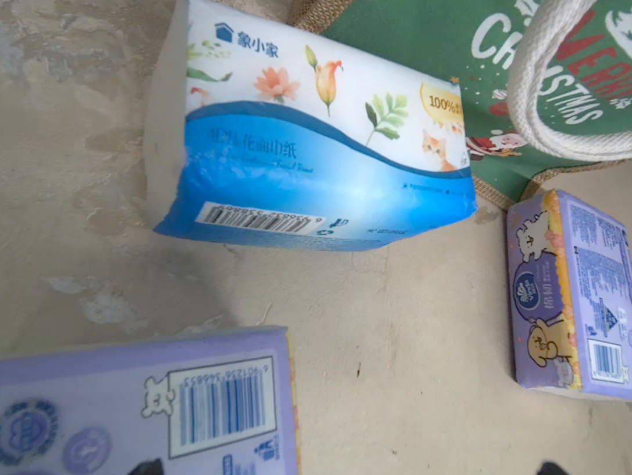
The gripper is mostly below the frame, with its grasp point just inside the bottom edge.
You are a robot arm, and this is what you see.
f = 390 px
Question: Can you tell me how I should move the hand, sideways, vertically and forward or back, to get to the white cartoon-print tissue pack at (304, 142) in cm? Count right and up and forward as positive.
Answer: -1.8, +5.1, +7.4

